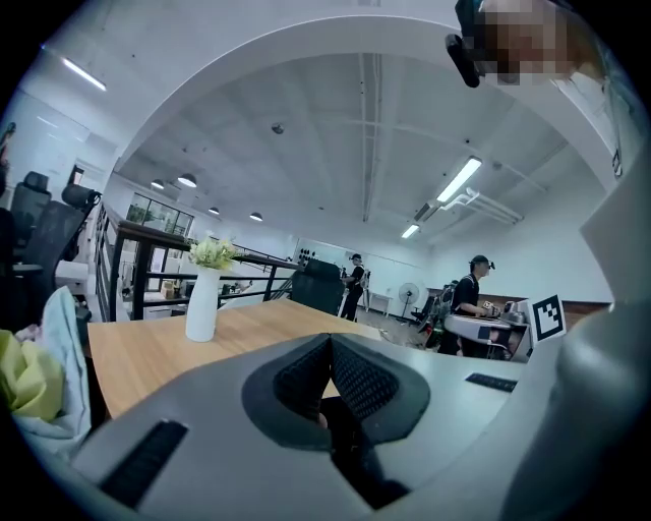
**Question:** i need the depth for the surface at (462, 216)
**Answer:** 10.1 ft

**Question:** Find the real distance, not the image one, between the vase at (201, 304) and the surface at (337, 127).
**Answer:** 10.6 ft

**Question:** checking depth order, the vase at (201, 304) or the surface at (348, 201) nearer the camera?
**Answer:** the vase at (201, 304)

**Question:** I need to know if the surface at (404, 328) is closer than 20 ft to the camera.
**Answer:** yes

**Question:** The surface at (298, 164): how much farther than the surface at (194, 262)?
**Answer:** 11.1 ft

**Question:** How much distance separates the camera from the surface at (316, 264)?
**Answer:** 4.8 ft

